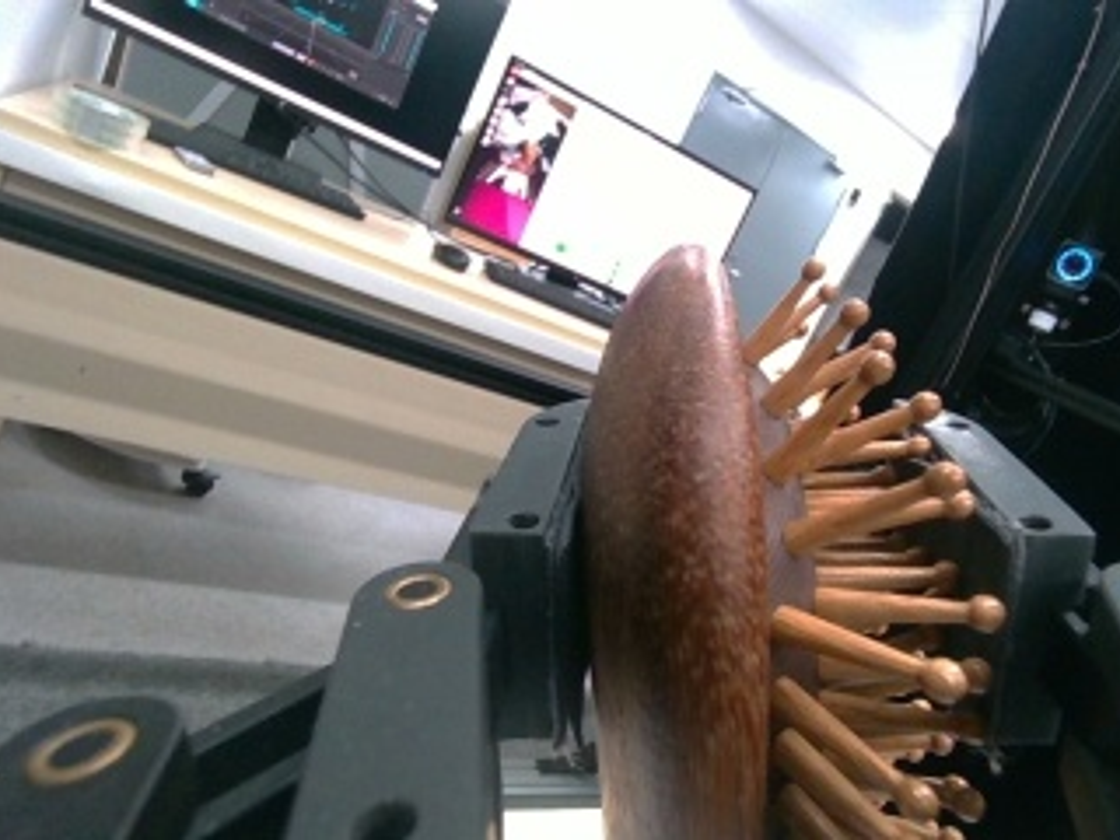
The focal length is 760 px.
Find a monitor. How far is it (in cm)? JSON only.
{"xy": [582, 194], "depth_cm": 163.7}
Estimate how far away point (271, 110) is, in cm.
146.1
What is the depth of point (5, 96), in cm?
97.9
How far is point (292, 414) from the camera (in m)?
1.249
